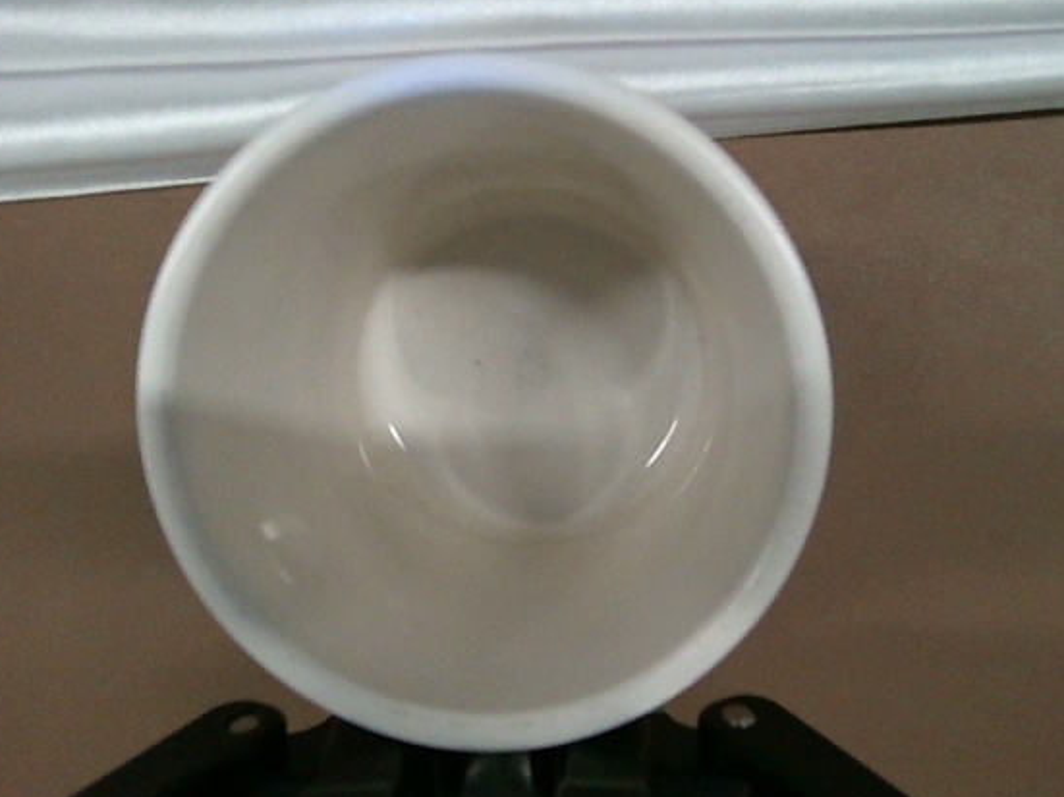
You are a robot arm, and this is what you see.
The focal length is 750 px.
Could you tell me the width of the mug near 501,413? (in meters) Roughly is fine.
Answer:
0.10
Quick one: depth of the mug near 501,413? (in meters) Roughly is fine.
Answer:
0.18
